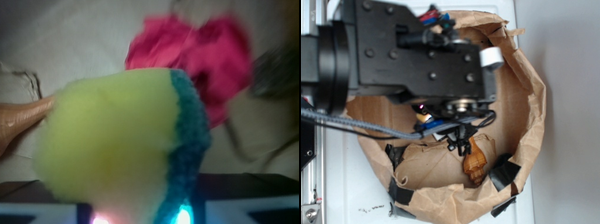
The point at (x=183, y=1) and the point at (x=218, y=105): which is further from the camera?
Answer:
point at (x=183, y=1)
what's the gap in depth from the point at (x=283, y=51) to the point at (x=254, y=65)
[metres] Leave out the unit.
Answer:
0.02
between the point at (x=154, y=34) and the point at (x=250, y=1) which is further from camera
Answer:
point at (x=250, y=1)
